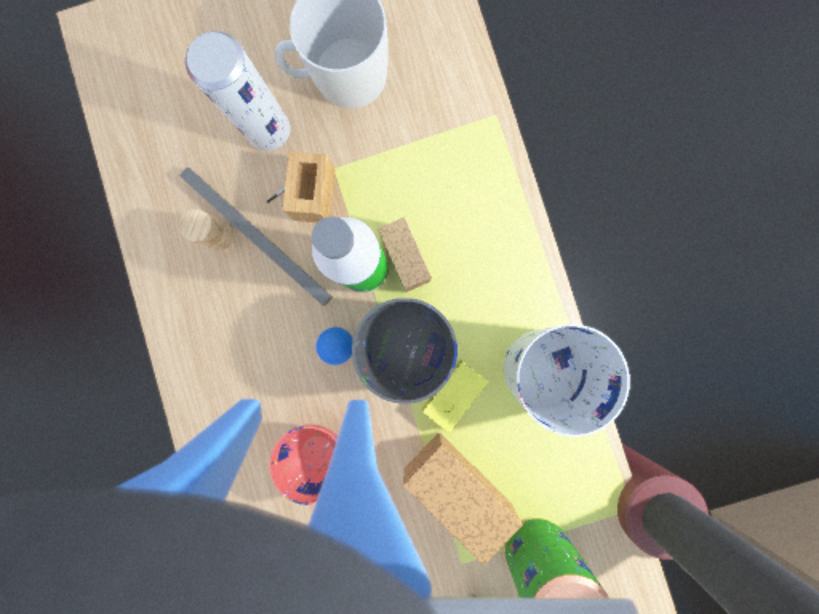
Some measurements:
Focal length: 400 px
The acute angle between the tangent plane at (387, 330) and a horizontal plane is 0 deg.
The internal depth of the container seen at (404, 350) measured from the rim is 0.088 metres.
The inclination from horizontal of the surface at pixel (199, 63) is 0 deg.
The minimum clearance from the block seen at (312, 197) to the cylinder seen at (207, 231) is 0.075 metres.
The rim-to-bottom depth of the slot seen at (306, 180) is 0.042 metres.
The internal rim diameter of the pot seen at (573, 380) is 0.100 metres.
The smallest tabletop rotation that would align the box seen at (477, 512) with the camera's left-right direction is 44 deg.
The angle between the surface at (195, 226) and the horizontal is 0 deg.
